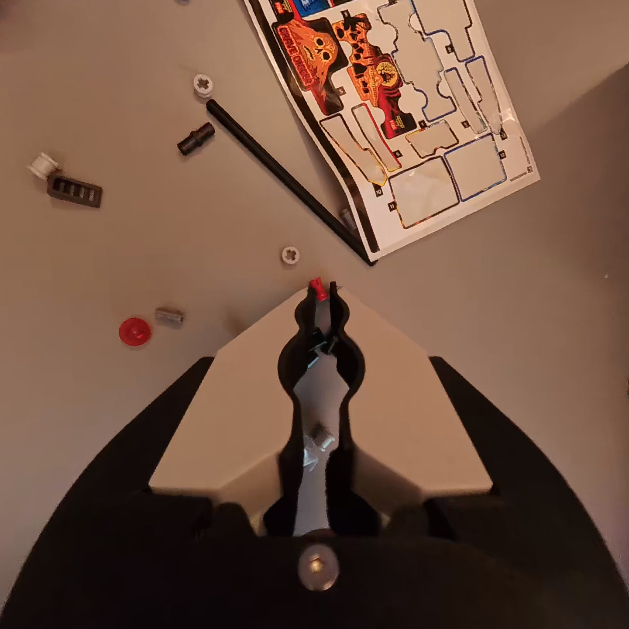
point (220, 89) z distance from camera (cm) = 14.9
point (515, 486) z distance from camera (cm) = 6.3
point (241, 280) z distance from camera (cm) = 15.1
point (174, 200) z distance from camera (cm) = 14.6
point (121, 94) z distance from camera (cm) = 14.2
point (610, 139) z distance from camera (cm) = 19.1
